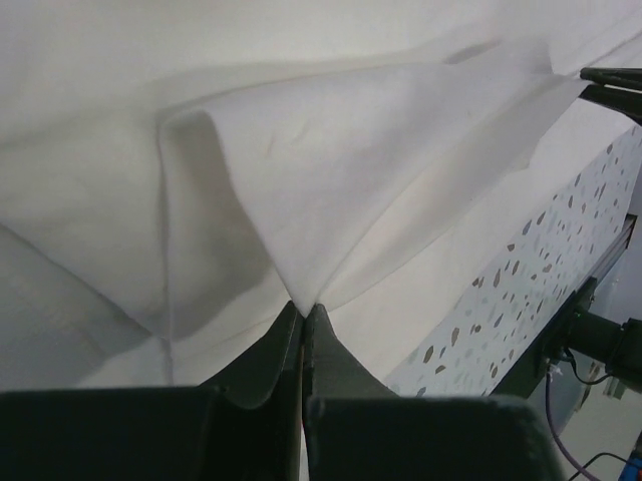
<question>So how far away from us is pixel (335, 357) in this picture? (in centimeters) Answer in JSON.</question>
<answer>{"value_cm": 9.0}</answer>
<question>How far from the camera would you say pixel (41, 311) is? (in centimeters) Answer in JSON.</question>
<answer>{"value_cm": 12.1}</answer>
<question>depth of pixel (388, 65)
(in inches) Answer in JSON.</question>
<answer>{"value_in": 7.3}</answer>
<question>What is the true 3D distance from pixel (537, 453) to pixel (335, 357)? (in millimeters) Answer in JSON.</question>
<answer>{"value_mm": 62}</answer>
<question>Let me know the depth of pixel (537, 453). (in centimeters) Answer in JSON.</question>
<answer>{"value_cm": 3.0}</answer>
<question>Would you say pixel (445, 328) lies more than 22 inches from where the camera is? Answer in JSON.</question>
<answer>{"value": false}</answer>
